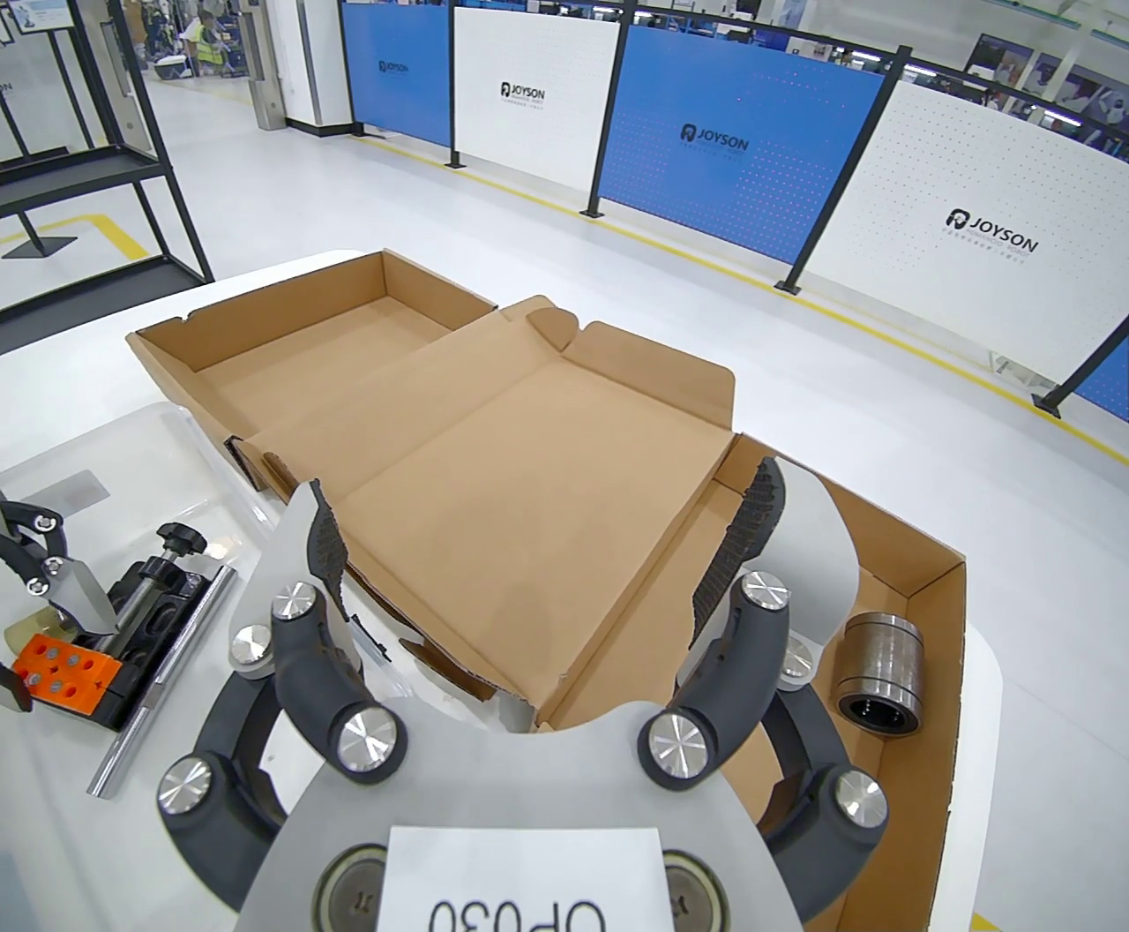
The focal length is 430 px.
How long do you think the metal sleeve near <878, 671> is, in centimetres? around 8.3 centimetres
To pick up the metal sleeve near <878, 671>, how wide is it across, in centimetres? around 5.8 centimetres
